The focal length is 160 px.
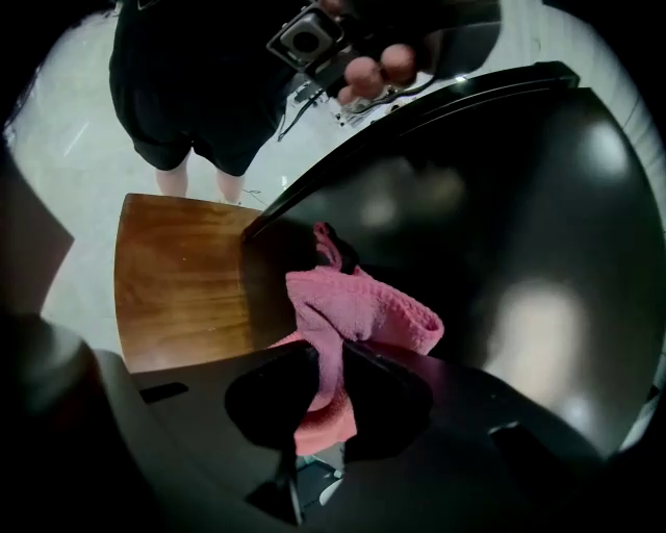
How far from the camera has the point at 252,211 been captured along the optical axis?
301 mm

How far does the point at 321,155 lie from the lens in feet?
4.30

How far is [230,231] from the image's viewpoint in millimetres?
273

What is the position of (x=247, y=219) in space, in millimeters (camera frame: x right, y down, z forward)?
(-172, -91, 294)

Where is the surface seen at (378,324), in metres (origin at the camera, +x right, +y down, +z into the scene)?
(0.033, 0.043, 0.105)

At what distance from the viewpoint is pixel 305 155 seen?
123.1 centimetres

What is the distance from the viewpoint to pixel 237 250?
28.2cm

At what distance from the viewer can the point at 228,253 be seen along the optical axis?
0.27m

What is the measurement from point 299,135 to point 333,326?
1.65m

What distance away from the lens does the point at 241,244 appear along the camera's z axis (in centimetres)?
28.5

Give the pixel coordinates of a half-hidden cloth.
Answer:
[358,309]

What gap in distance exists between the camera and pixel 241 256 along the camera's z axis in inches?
11.23

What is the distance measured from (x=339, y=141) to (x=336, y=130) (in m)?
0.14

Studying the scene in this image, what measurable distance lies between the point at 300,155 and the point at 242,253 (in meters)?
1.31
